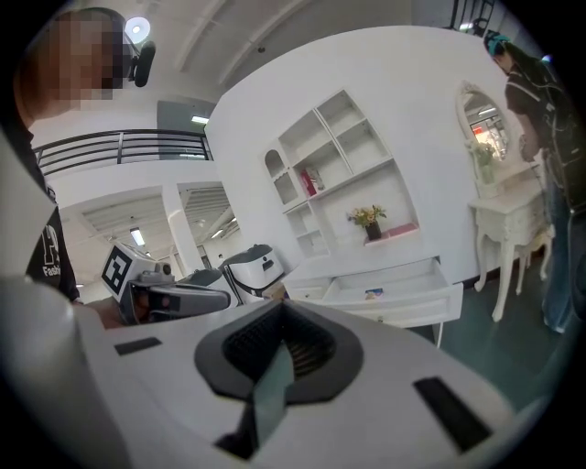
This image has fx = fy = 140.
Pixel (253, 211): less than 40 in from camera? no
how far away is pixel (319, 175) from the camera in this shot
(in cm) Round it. That's 122 cm.
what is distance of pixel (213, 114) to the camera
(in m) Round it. Pixel (213, 114) sits about 1.86 m away.
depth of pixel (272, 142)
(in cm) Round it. Looks like 113 cm.
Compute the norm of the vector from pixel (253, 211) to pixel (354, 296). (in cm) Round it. Somewhere around 160 cm.
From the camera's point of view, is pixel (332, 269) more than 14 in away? yes
